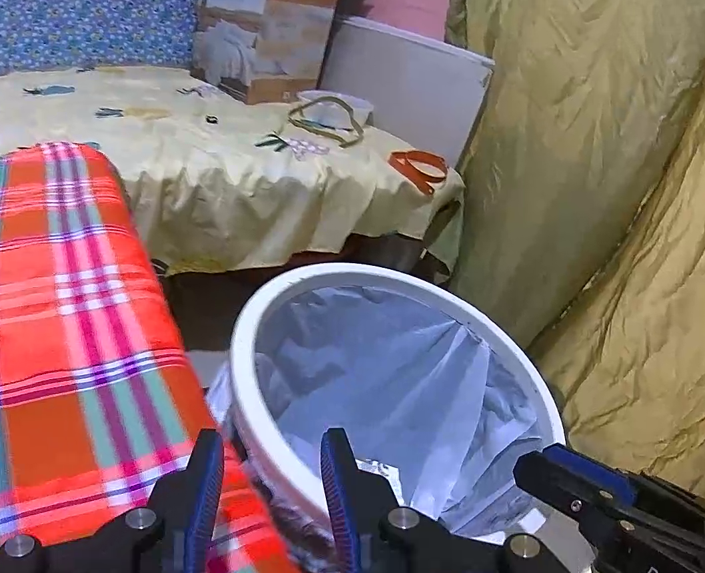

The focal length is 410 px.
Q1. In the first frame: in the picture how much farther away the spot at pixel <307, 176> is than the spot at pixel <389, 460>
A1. 0.381 meters

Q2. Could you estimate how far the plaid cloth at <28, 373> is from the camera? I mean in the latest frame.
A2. 0.149 meters

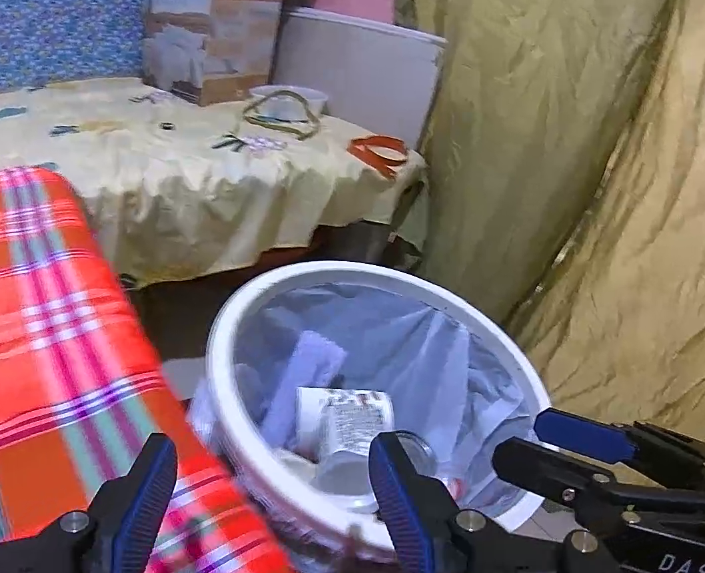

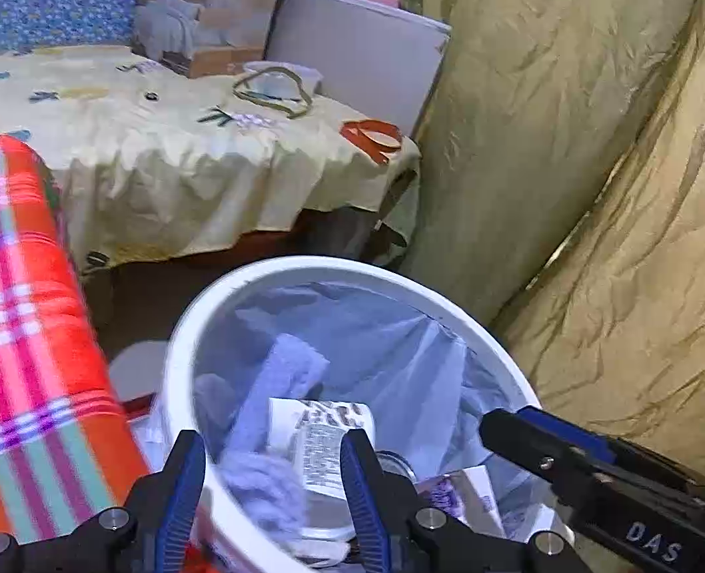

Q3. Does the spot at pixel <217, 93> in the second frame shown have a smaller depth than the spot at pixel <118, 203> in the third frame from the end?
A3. no

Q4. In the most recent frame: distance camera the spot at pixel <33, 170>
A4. 0.272 meters

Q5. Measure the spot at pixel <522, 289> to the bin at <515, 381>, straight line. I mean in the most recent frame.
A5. 0.743 meters

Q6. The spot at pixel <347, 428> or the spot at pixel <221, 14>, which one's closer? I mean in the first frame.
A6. the spot at pixel <347, 428>

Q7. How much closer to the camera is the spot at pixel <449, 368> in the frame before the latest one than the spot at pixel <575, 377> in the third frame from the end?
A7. 0.547 meters

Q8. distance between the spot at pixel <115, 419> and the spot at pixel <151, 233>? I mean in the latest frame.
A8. 0.499 meters

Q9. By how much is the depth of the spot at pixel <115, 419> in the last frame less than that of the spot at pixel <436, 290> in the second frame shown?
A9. 0.208 meters

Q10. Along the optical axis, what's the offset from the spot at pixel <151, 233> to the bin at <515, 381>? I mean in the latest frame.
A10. -0.302 meters

